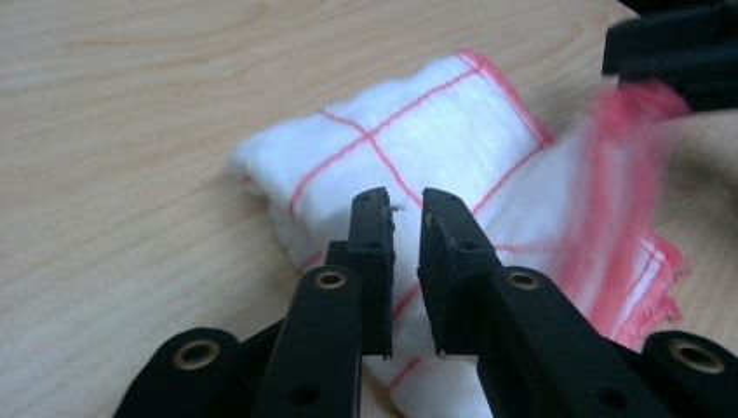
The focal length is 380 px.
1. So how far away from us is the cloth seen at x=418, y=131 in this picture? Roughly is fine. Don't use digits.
Fourteen centimetres
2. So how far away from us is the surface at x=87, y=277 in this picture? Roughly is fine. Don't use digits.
Twelve centimetres
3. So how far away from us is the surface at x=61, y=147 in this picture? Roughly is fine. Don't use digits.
Fourteen centimetres
